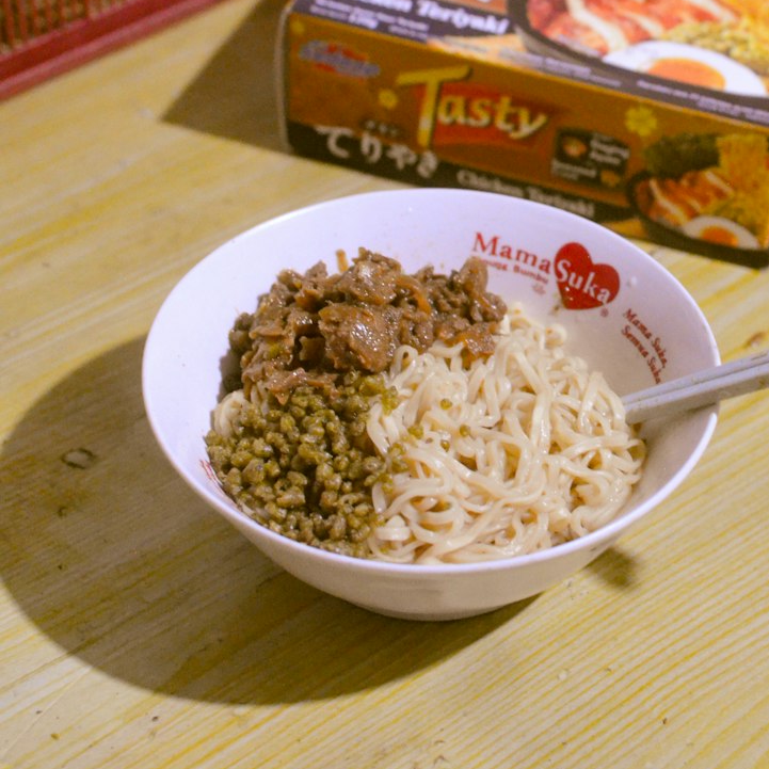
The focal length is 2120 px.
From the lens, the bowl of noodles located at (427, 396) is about 0.607 meters away.
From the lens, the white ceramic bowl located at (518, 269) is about 0.659 meters away.
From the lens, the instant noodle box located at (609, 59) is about 0.709 meters away.
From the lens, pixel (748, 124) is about 0.681 meters away.
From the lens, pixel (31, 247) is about 0.721 meters away.
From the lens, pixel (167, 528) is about 0.627 meters away.
